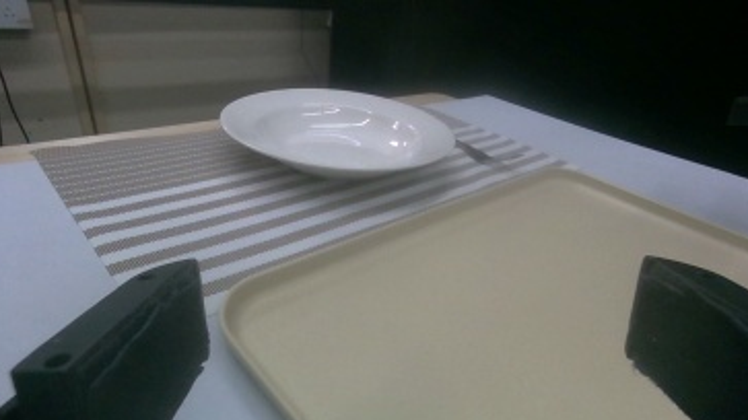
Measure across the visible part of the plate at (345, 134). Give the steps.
Physical span ≈ 20.5 cm
Edges: (222, 126), (454, 141)
Span in pixels = √((454 - 222)² + (141 - 126)²) = 232 px
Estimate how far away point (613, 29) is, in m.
0.78
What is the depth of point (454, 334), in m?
0.24
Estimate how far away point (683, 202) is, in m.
0.44
